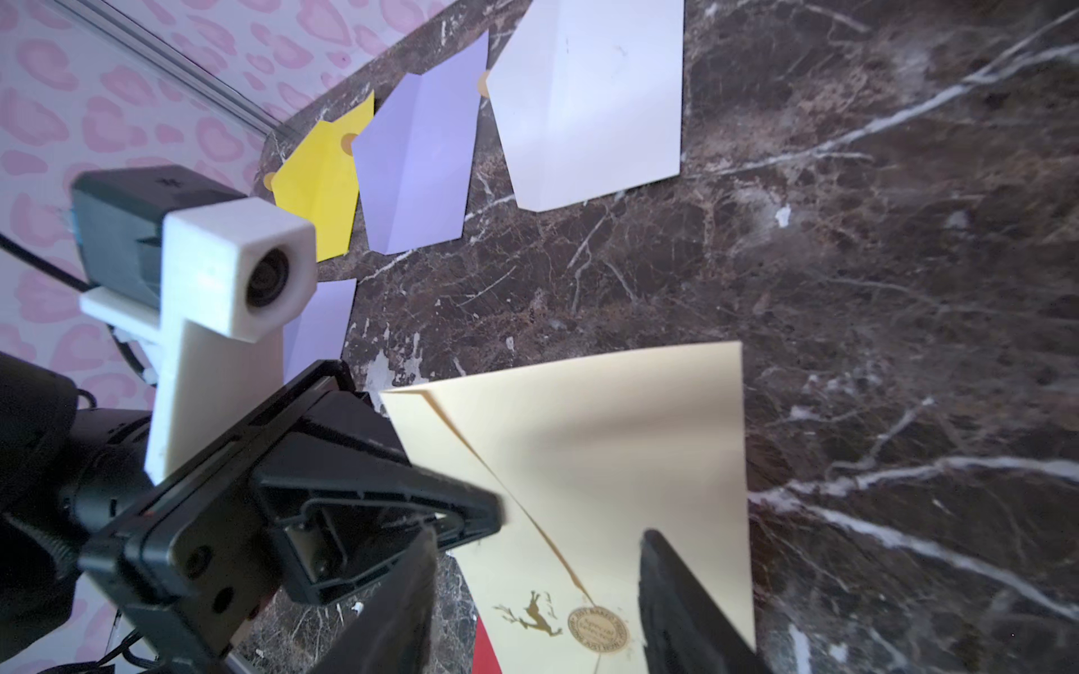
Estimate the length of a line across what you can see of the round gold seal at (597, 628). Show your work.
Actual size ≈ 2.4 cm
Endpoints: (569, 614), (625, 642)
Size in the image = √((625 − 569)² + (642 − 614)²) = 63 px
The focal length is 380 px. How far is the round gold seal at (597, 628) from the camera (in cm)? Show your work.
Distance from the camera = focal length × actual size ÷ size in the image = 380 × 2.4 ÷ 63 = 14.5 cm
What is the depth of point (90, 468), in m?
0.14
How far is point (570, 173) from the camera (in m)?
0.30
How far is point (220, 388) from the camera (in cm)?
12.5
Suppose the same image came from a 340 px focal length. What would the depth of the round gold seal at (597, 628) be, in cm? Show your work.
Distance from the camera = focal length × actual size ÷ size in the image = 340 × 2.4 ÷ 63 = 13.0 cm
